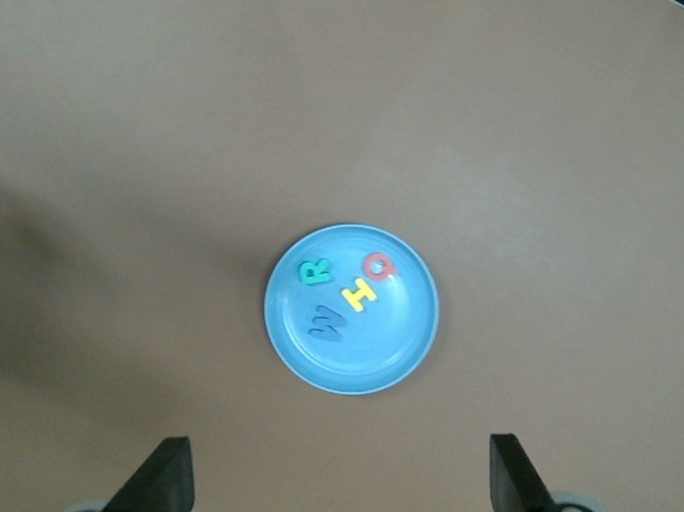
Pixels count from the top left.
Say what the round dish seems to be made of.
Smooth, shiny plastic

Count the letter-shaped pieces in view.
There are four letter-shaped pieces.

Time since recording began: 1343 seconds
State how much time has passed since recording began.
1343 seconds have passed since recording began.

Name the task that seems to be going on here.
Picking or placing toy letters

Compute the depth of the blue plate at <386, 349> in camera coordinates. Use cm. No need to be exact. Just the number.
59

